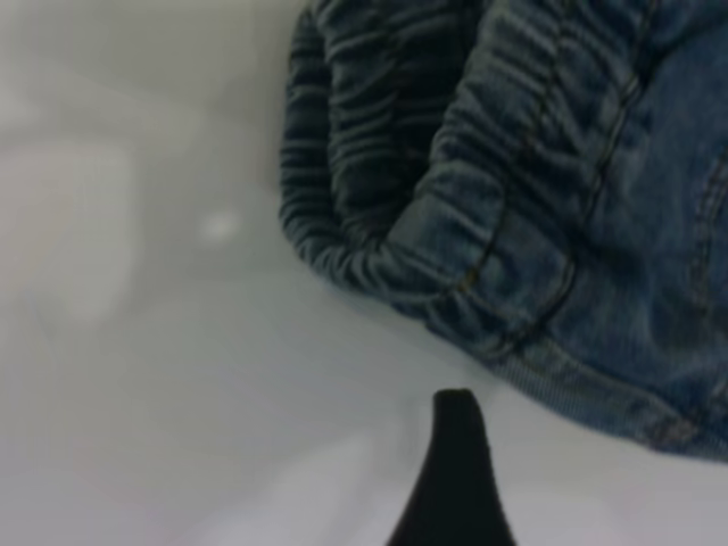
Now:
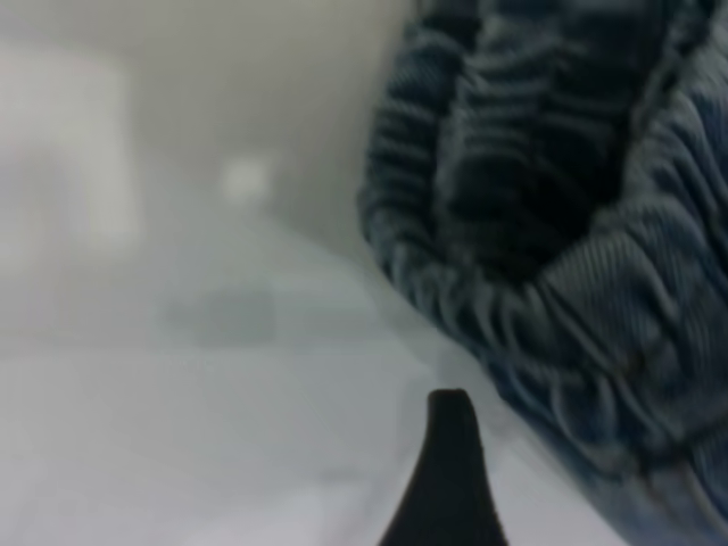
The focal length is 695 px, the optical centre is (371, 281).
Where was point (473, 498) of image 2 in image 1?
on the gripper
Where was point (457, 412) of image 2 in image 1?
on the gripper
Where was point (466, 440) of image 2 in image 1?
on the gripper
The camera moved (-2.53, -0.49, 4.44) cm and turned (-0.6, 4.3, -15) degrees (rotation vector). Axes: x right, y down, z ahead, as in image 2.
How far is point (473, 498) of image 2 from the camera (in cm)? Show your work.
Same point in image 1: it moves with the camera, so can't triangulate
Estimated depth ~ 9.1 cm
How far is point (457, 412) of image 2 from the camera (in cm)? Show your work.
Same point in image 1: it moves with the camera, so can't triangulate
Estimated depth ~ 11.6 cm
